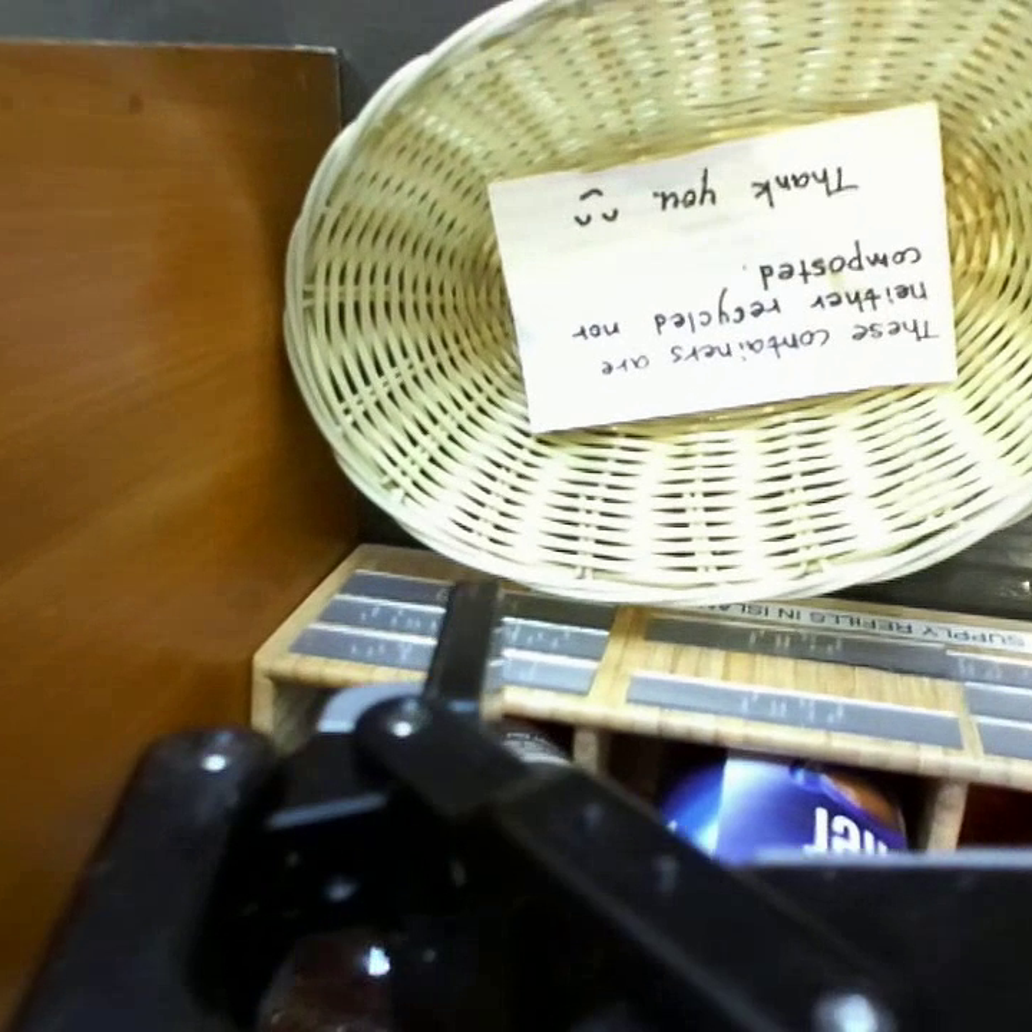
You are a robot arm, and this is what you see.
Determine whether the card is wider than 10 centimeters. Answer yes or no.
no
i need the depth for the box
29.9 centimeters
